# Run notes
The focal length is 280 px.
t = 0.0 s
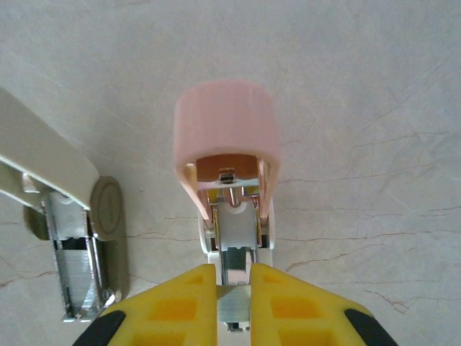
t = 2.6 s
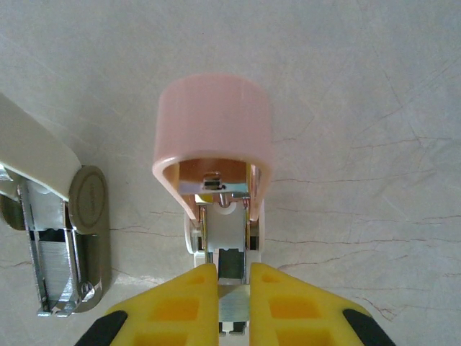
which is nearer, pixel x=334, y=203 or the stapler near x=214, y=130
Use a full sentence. For pixel x=334, y=203 versus the stapler near x=214, y=130, closer to the camera is the stapler near x=214, y=130.
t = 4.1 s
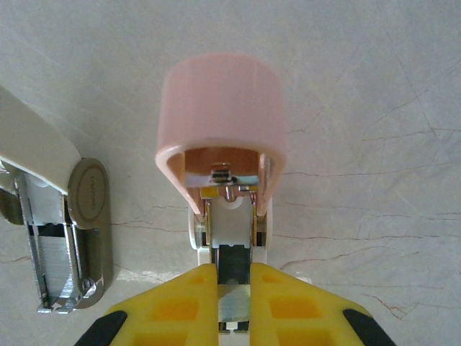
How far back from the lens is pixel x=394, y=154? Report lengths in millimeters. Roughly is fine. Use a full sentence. Pixel x=394, y=154 lies at roughly 109 millimetres from the camera.
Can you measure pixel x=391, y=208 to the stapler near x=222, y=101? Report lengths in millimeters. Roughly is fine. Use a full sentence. A straight line from pixel x=391, y=208 to the stapler near x=222, y=101 would be 102 millimetres long.
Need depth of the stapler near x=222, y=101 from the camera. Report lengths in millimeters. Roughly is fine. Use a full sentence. Relative to the camera, the stapler near x=222, y=101 sits at a depth of 40 millimetres.
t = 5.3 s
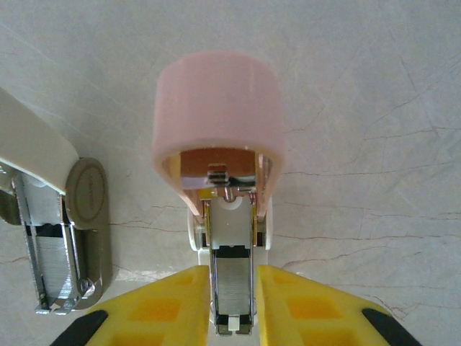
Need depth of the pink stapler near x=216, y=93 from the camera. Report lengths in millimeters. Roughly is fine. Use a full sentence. The depth of the pink stapler near x=216, y=93 is 40 millimetres.
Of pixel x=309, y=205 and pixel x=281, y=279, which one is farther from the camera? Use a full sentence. In this photo, of pixel x=281, y=279 and pixel x=309, y=205, the more distant one is pixel x=309, y=205.
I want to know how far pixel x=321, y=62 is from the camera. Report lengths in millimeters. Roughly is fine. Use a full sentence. Pixel x=321, y=62 is at a depth of 102 millimetres.
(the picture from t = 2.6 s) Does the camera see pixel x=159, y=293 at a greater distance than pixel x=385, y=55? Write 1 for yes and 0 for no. 0
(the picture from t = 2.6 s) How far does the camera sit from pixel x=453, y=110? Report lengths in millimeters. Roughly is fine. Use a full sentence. The camera is separated from pixel x=453, y=110 by 110 millimetres.
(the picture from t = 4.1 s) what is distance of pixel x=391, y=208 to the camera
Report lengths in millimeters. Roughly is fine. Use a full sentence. From the look of it, pixel x=391, y=208 is 113 millimetres from the camera.
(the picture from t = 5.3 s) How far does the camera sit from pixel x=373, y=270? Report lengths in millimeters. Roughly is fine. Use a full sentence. Looking through the camera, pixel x=373, y=270 is about 118 millimetres away.
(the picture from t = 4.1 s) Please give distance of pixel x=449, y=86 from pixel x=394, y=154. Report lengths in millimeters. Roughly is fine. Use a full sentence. A string stretched from pixel x=449, y=86 to pixel x=394, y=154 would measure 30 millimetres.
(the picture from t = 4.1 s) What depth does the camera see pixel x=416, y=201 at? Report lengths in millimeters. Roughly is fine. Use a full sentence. The camera sees pixel x=416, y=201 at a depth of 112 millimetres.
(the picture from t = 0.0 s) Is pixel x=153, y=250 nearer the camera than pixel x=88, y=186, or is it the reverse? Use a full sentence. Pixel x=153, y=250 and pixel x=88, y=186 differ in depth, and the closer of them is pixel x=88, y=186.
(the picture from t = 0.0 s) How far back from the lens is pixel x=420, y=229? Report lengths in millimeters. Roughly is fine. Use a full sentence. From where the picture was taken, pixel x=420, y=229 is about 123 millimetres away.
